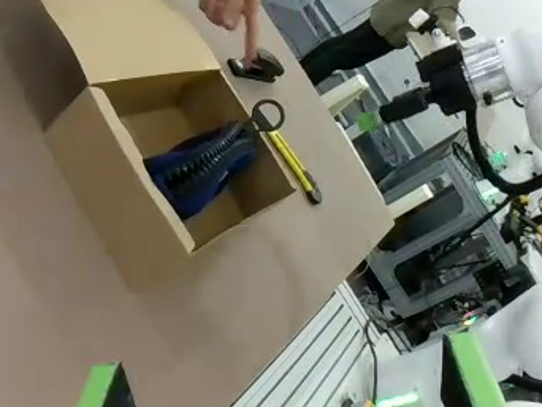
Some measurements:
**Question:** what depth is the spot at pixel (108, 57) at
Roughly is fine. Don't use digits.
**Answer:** fifty-four centimetres

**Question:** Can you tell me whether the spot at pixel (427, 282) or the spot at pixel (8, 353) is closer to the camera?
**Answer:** the spot at pixel (8, 353)

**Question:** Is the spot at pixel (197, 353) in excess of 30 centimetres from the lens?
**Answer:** yes

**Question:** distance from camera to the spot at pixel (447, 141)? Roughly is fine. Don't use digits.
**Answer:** two hundred seventy-three centimetres

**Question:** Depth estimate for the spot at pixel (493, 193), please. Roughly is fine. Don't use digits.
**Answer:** two hundred forty-six centimetres

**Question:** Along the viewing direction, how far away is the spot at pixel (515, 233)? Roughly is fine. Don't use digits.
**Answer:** two hundred fifty-five centimetres

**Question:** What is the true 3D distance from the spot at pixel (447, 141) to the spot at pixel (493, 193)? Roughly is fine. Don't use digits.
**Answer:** forty centimetres

